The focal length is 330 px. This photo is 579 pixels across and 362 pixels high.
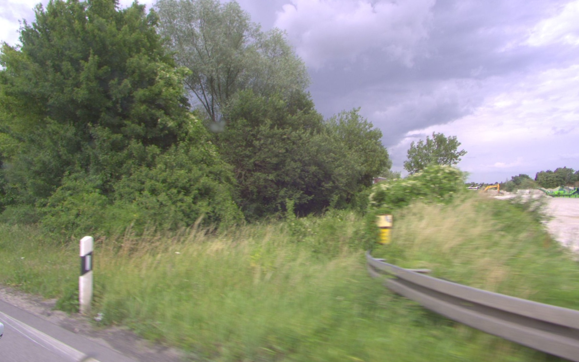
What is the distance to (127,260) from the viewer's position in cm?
768

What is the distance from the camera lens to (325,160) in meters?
19.1

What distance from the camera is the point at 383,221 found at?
6.60 meters

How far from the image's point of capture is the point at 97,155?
38.3 feet

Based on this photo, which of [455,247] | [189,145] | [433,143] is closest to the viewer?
[455,247]

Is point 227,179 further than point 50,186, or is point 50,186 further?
point 227,179

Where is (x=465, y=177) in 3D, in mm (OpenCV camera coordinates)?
(4890, -91, 9138)

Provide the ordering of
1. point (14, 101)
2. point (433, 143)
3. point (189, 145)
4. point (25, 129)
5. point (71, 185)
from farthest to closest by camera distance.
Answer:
point (433, 143) > point (25, 129) > point (14, 101) > point (189, 145) > point (71, 185)

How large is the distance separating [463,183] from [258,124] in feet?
51.4

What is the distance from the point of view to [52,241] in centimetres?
1024

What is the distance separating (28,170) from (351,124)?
22.4m

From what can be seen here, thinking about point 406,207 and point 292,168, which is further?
point 292,168

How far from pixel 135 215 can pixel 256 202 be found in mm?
10915

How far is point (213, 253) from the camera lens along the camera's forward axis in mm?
6824

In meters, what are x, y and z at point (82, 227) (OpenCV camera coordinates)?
(-6.28, 1.36, 10.27)

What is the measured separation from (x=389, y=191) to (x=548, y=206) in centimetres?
431

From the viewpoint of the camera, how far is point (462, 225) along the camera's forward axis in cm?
570

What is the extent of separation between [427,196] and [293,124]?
12.8 meters

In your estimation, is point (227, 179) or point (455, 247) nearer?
point (455, 247)

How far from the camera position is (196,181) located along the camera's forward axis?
12068 millimetres

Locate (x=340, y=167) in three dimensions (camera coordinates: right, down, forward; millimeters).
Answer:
(3371, -847, 21890)

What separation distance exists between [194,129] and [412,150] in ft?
119

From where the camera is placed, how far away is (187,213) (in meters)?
11.1
